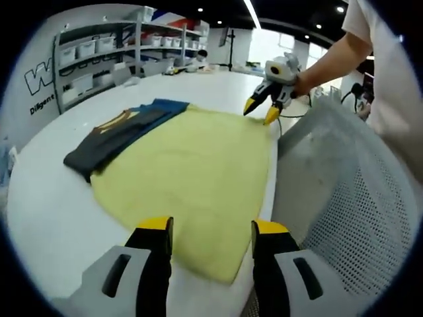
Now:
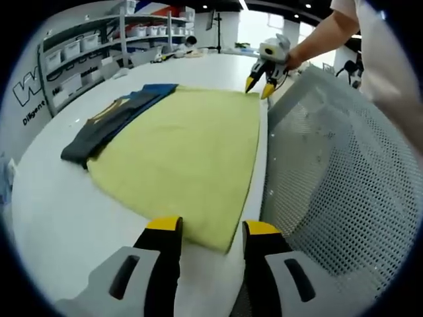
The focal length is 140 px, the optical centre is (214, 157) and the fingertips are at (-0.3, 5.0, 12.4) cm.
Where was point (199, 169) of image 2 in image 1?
[207, 200]
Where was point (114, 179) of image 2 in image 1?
[117, 198]
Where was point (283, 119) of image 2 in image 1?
[291, 151]
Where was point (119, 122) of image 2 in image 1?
[126, 137]
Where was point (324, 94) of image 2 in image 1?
[333, 126]
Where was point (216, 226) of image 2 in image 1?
[222, 260]
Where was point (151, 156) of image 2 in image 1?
[158, 182]
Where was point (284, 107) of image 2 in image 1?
[293, 139]
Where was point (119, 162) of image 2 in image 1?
[124, 183]
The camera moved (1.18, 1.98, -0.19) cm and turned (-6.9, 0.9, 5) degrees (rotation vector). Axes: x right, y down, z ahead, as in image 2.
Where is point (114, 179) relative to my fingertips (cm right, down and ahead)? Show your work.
Same point in image 1: (117, 198)
Lens distortion: too large to triangulate
Depth ≈ 15.7 cm
Right of the camera ≈ -13.8 cm
Down from the camera ≈ 3.0 cm
Offset = (right, down, depth) - fingertips = (-13.8, 3.0, 15.7) - (-0.3, 5.0, 12.4) = (-13.5, -2.0, 3.3) cm
Is that point where the fingertips would close? no
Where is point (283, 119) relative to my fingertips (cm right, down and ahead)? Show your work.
Same point in image 1: (291, 151)
Lens distortion: too large to triangulate
Depth ≈ 24.6 cm
Right of the camera ≈ 13.6 cm
Down from the camera ≈ -7.5 cm
Offset = (right, down, depth) - fingertips = (13.6, -7.5, 24.6) - (-0.3, 5.0, 12.4) = (13.9, -12.5, 12.2) cm
Is that point where the fingertips would close? no
